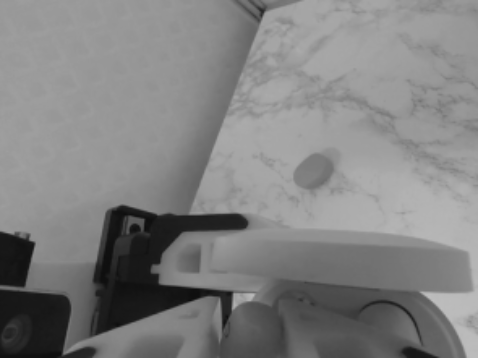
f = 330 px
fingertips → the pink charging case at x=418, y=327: 1.7 inches
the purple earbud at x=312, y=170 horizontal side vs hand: right
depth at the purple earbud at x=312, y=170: 18.8 inches
